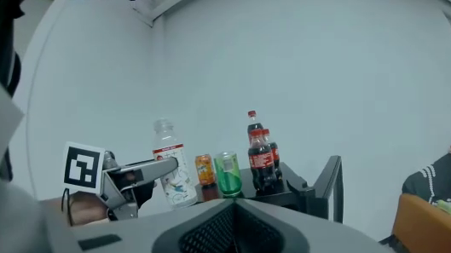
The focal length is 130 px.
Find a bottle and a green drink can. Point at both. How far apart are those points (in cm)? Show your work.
Bottle: at (260, 155), depth: about 29.5 cm
Green drink can: at (226, 164), depth: about 32.4 cm
Difference across the image: about 8.7 cm
Depth difference = 32.4 - 29.5 = 2.9 cm
Distance = sqrt(difference across the image^2 + depth difference^2) = sqrt(8.7^2 + 2.9^2) = 9.2 cm
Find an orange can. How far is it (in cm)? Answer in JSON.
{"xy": [203, 162], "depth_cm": 44.8}
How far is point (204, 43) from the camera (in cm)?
90.6
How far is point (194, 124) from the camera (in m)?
0.95
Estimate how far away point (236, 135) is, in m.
0.87
